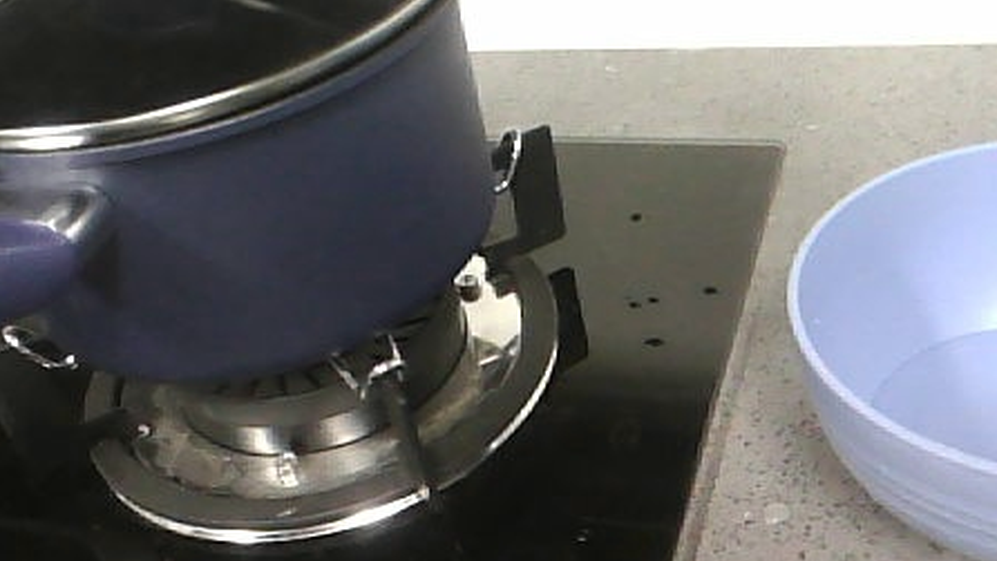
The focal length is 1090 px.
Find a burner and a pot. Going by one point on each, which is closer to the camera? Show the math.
Burner: pixel (280, 459), depth ~ 37.3 cm
Pot: pixel (204, 135), depth ~ 27.0 cm
Comparison: 27.0 < 37.3
Closer: pot
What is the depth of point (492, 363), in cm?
40.1
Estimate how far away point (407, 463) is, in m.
0.360
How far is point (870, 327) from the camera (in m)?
0.361
